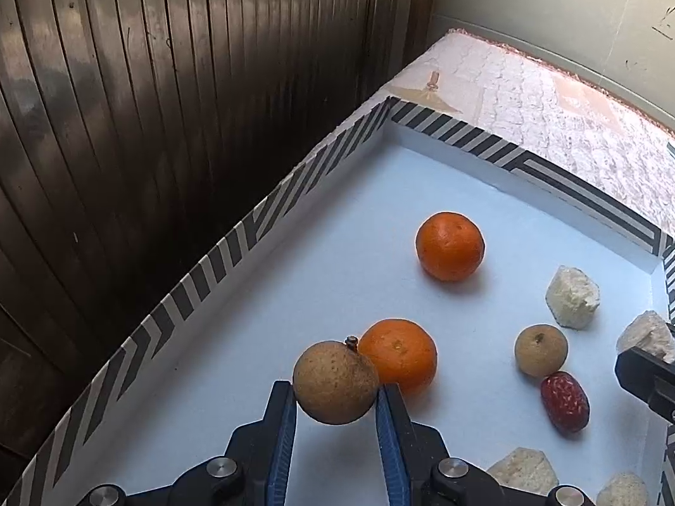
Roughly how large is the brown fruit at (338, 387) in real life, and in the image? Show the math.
Physical span ~ 2.6 cm
Edges: (311, 346), (358, 417)
Span in the image = sqrt((358 - 311)**2 + (417 - 346)**2) = 85 px
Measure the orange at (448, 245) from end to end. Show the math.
Physical span ~ 3.3 cm
Edges: (424, 222), (474, 271)
Span in the image = sqrt((474 - 424)**2 + (271 - 222)**2) = 70 px
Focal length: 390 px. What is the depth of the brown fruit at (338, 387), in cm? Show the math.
Distance = focal length * physical span / span in the image = 390 * 2.6 / 85 = 11.9 cm
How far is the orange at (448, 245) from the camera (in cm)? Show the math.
Distance = focal length * physical span / span in the image = 390 * 3.3 / 70 = 18.4 cm
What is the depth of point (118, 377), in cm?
12.1
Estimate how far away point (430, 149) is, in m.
0.244
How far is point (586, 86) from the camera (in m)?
0.432
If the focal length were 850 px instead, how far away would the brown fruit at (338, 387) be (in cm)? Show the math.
Distance = focal length * physical span / span in the image = 850 * 2.6 / 85 = 26.0 cm
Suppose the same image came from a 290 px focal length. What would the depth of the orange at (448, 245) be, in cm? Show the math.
Distance = focal length * physical span / span in the image = 290 * 3.3 / 70 = 13.7 cm
